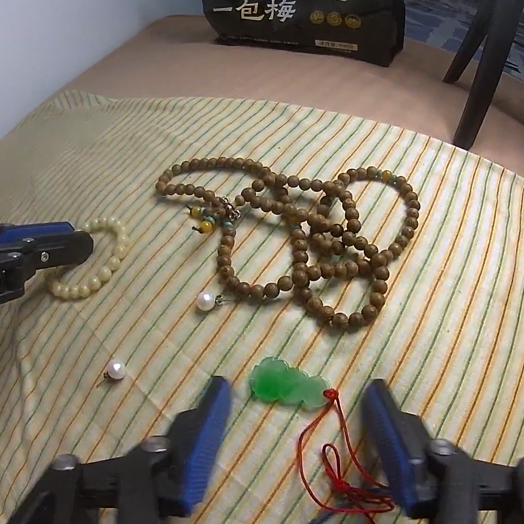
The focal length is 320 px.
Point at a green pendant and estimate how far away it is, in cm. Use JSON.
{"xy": [288, 384], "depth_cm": 12.2}
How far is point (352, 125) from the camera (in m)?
0.195
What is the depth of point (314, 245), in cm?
15.3
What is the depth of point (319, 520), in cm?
9.9
